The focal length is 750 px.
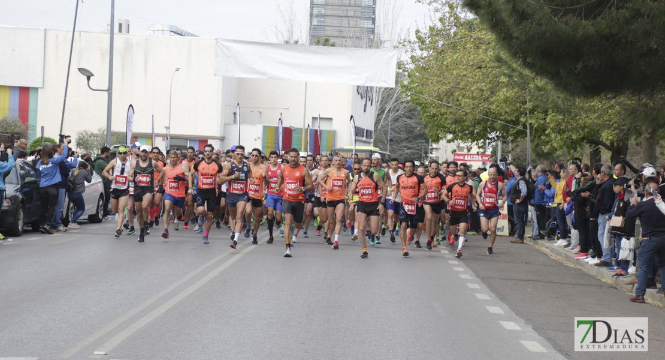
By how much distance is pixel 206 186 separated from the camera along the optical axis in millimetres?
15234

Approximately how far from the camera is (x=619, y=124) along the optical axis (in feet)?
69.5

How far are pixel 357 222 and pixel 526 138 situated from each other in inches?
737

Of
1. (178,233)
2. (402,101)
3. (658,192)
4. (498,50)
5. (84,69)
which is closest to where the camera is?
(658,192)

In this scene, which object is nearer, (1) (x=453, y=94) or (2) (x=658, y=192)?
(2) (x=658, y=192)

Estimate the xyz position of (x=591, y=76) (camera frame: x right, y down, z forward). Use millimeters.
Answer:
(4023, -1608, 11625)

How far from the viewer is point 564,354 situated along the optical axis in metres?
6.64

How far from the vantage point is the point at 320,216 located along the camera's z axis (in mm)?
17359

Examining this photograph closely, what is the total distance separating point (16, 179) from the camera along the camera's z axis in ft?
50.0

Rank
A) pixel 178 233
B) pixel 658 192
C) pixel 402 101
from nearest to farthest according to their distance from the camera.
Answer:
pixel 658 192
pixel 178 233
pixel 402 101

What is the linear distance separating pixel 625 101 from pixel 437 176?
16.6 ft

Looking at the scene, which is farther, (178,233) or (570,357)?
(178,233)

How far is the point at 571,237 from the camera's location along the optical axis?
56.2ft

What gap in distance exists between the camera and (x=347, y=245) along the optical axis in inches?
628

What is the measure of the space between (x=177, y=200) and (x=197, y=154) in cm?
554

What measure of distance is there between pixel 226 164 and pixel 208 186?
1014 millimetres

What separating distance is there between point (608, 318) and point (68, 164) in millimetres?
12563

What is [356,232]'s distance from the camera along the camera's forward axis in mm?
17438

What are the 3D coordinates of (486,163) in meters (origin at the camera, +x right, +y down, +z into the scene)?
(11.41, -1.22, 55.47)

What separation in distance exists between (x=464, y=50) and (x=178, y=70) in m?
49.4

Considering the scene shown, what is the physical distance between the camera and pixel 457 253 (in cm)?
1455

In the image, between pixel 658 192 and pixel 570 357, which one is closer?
pixel 570 357

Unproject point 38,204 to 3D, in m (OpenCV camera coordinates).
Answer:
(-6.27, 0.53, 15.93)
